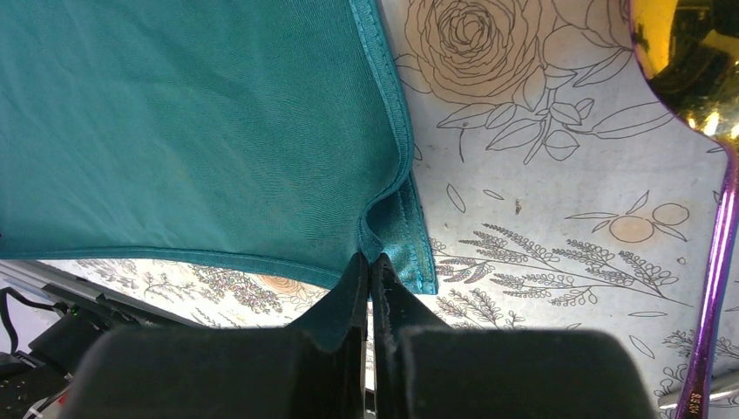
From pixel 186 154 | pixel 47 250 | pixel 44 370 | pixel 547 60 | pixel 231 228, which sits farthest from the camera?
pixel 44 370

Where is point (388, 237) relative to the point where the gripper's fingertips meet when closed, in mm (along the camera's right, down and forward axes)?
(7, -8, 10)

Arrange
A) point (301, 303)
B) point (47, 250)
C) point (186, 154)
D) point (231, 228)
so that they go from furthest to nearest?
point (47, 250) > point (301, 303) > point (231, 228) > point (186, 154)

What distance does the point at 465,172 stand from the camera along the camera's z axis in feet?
0.426

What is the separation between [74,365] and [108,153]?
0.355 meters

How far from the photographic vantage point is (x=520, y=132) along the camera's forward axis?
113 mm

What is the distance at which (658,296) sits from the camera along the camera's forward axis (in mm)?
126

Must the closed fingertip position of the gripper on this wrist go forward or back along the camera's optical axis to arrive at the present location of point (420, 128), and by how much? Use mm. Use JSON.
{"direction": "back", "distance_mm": 23}

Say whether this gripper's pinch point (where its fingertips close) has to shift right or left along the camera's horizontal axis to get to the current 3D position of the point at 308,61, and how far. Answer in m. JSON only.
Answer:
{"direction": "left", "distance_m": 0.021}

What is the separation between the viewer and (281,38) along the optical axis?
0.417ft

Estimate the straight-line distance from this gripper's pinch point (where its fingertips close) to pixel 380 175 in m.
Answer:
0.033

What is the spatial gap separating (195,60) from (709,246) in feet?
0.614

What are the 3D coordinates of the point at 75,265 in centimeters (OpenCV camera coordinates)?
(-31.6, 5.5, 39.6)

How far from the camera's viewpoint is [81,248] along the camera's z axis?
33.4cm

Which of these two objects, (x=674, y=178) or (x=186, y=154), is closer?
(x=674, y=178)

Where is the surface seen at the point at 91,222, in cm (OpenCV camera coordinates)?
(-22.1, 0.6, 29.3)

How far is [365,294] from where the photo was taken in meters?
0.102

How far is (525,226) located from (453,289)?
0.049m

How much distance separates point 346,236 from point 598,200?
101 mm

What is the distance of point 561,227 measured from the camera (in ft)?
0.416

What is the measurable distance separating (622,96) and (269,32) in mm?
109

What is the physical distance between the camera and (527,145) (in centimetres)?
11.5

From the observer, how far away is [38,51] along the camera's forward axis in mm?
188

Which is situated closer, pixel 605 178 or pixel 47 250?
pixel 605 178

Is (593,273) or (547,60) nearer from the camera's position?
(547,60)

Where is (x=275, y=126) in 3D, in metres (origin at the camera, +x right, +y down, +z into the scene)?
(-0.039, -0.035, 0.152)

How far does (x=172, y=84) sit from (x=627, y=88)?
16.8cm
